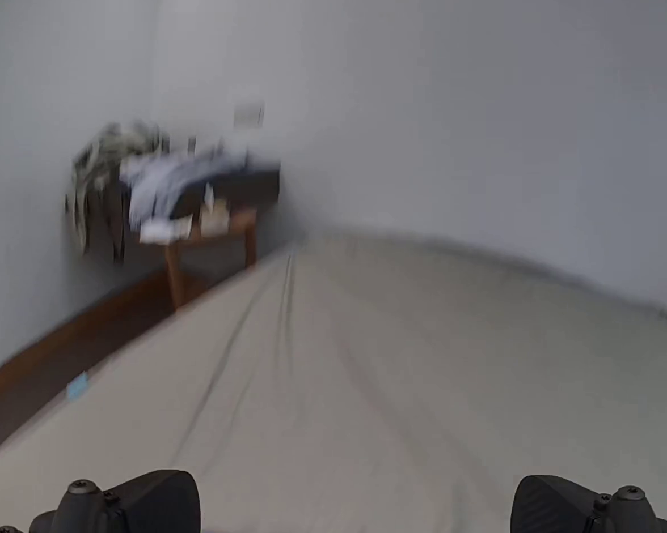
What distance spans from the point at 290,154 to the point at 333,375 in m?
1.117

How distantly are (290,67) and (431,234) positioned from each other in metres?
0.943

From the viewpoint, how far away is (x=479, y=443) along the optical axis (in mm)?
407

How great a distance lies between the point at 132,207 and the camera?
984mm

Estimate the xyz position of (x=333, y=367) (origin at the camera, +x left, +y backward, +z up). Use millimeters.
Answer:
(2, -578, -186)

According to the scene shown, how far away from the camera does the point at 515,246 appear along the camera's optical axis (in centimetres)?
111.9

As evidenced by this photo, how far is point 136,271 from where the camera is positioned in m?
1.795

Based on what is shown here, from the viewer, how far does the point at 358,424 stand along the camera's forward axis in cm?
45.1

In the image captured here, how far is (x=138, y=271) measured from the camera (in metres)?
1.806

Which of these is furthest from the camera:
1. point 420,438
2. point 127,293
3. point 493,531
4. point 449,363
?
point 127,293

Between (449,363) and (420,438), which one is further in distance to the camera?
(449,363)

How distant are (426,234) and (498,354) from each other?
2.368ft

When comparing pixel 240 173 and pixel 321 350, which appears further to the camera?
pixel 240 173

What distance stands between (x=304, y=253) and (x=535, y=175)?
88.9 centimetres

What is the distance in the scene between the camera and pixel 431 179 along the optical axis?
1187 mm

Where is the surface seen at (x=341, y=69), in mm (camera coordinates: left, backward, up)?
(-18, -1181, 810)

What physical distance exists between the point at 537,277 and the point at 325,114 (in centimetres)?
106.1

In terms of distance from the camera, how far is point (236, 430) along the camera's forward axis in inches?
16.91

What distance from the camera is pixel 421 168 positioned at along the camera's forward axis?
1.190 metres

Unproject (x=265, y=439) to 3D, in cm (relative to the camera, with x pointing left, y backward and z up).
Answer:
(10.4, -41.7, -24.8)

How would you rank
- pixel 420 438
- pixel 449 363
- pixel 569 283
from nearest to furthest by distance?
pixel 420 438 < pixel 449 363 < pixel 569 283

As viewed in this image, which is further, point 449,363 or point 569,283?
point 569,283

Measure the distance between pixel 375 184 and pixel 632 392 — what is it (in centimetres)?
113.0
